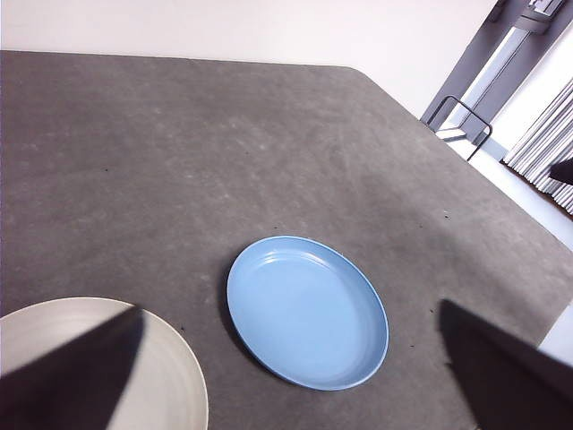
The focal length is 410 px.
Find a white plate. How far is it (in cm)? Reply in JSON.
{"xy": [164, 398], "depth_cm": 36.0}
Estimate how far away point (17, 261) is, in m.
0.400
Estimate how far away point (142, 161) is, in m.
0.568
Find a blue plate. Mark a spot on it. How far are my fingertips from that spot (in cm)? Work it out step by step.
Where the fingertips would meet: pixel (296, 313), depth ≈ 12.3 cm
Blue plate: pixel (307, 313), depth ≈ 48.5 cm
Forward = object depth − fingertip depth = 48.5 − 12.3 = 36.2 cm
Right of the fingertips ≈ 1.6 cm
Down from the fingertips ≈ 8.7 cm
Distance = √(forward² + right² + down²) = √(36.2² + 1.6² + 8.7²) = 37.3 cm
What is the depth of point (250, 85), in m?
0.857
